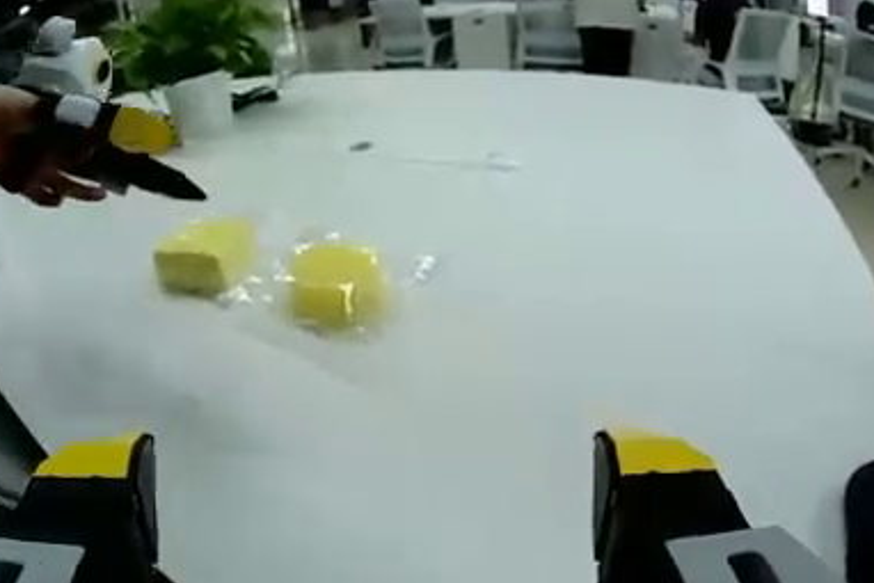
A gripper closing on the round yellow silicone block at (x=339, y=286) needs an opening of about 7.6 cm.
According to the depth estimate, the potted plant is 86.9 cm from the camera.
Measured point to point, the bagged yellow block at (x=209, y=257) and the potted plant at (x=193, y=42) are 62.9 cm apart.
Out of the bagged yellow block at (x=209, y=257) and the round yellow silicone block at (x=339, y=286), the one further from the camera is the bagged yellow block.
